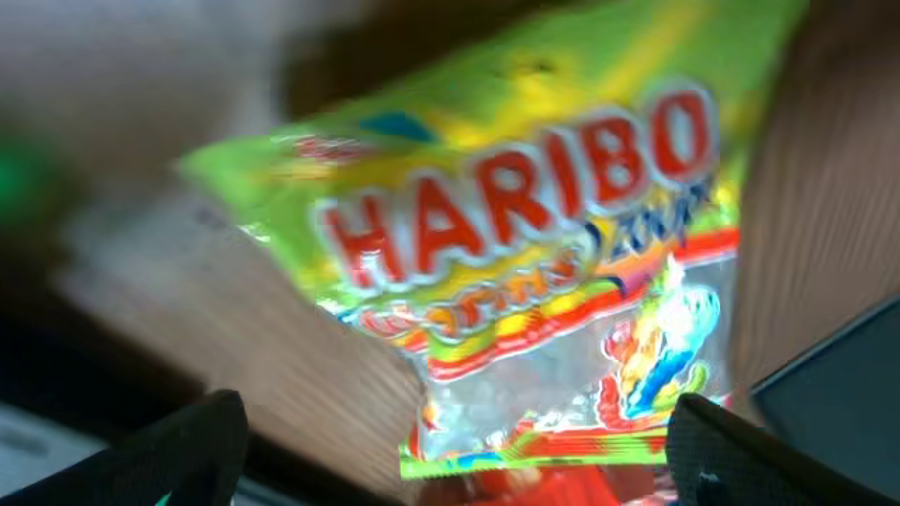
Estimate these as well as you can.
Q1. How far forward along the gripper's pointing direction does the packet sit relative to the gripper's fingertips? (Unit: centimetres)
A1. 3.3

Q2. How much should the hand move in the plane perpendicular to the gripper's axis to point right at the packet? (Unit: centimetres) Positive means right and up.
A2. 1.1, 3.3

